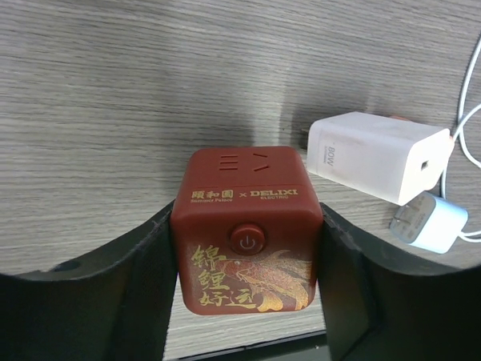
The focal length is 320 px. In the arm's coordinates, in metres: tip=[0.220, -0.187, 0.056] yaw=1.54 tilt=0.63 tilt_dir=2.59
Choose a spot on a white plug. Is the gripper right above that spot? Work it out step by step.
White plug: pixel (429, 224)
Where the gripper would land: (249, 209)
Gap right in the image ~ 0.147 m
Gap up in the image ~ -0.047 m
Image right, in the arm's axes = (cos(yaw), sin(yaw)) = (cos(1.54), sin(1.54)) = (0.031, 1.000)
Image up, in the arm's axes = (-sin(yaw), cos(yaw)) = (-1.000, 0.031)
Move = gap right * image right + gap up * image up = 0.147 * (0.031, 1.000) + (-0.047) * (-1.000, 0.031) = (0.052, 0.146) m
Goal = tip + move = (0.220, -0.187) + (0.052, 0.146) = (0.272, -0.041) m
Distance to move = sqrt(0.052**2 + 0.146**2) = 0.155 m
Lined up (within 0.02 m)? 0.155 >= 0.02, so no
